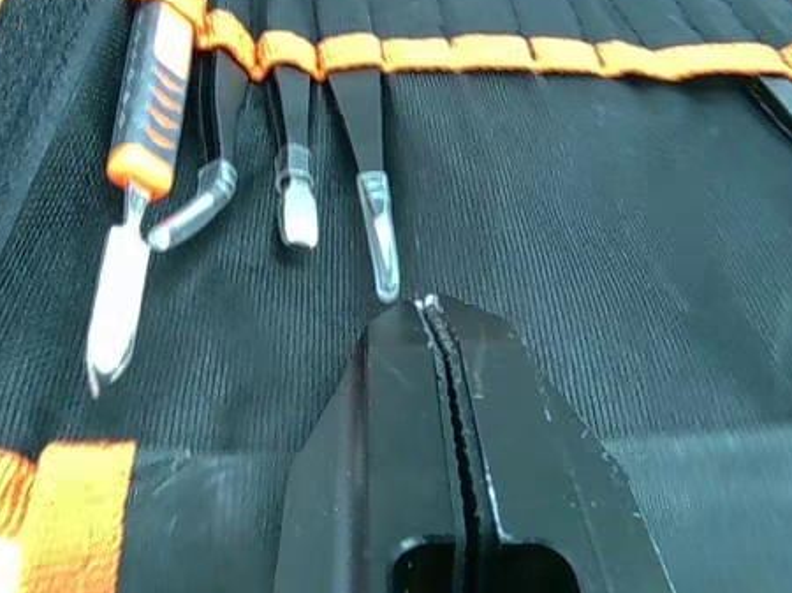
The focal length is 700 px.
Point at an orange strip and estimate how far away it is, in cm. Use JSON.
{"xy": [74, 519], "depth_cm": 7.4}
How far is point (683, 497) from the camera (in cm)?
8.6
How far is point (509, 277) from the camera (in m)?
0.109
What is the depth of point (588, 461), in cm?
6.6
